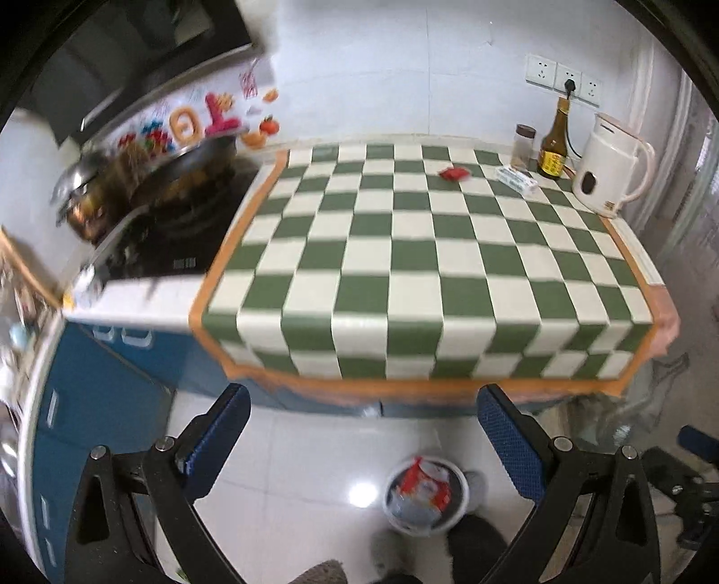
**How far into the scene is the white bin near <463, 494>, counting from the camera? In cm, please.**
61.9 centimetres

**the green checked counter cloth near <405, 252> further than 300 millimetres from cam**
Yes

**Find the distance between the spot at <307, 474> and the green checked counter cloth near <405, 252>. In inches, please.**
36.8 inches

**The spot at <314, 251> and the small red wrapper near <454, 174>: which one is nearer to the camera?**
The spot at <314, 251>

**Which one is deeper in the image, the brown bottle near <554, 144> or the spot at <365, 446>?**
The spot at <365, 446>

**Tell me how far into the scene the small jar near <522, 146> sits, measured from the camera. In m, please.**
0.564 metres

